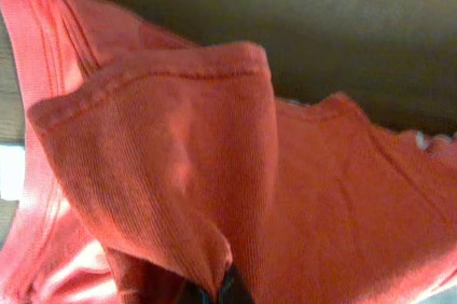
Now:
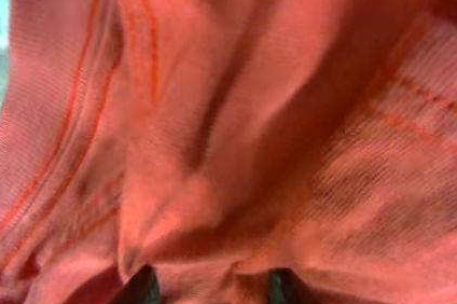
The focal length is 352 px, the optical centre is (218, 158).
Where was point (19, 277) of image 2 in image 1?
[26, 295]
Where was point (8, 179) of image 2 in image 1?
[18, 248]
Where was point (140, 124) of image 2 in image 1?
[74, 212]
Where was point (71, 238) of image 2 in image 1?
[50, 268]
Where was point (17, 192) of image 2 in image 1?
[23, 253]
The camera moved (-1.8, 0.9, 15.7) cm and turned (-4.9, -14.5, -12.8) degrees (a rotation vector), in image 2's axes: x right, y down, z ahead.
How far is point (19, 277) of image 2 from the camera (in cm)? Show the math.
Same point in image 1: (26, 295)
Lens distortion: small
Without the rotation = (26, 295) rotated by (4.9, 14.5, 12.8) degrees = (113, 219)
Parallax in x = 113 − 19 = 94 px
Pixels from centre = 113 − 218 = -105 px
Depth = (focal length × move right − pixels from centre × move ahead) ÷ parallax = (352 × (-1.8) − (-105) × 15.7) ÷ 94 = (-633.6 − (-1648.5)) ÷ 94 = 1014.9 ÷ 94 = 10.8 cm
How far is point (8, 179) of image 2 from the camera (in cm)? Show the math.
Same point in image 1: (18, 248)
Lens distortion: small
Without the rotation = (18, 248) rotated by (4.9, 14.5, 12.8) degrees = (114, 177)
Parallax in x = 114 − 8 = 106 px
Pixels from centre = 114 − 218 = -104 px
Depth = (focal length × move right − pixels from centre × move ahead) ÷ parallax = (352 × (-1.8) − (-104) × 15.7) ÷ 106 = (-633.6 − (-1632.8)) ÷ 106 = 999.2 ÷ 106 = 9.4 cm
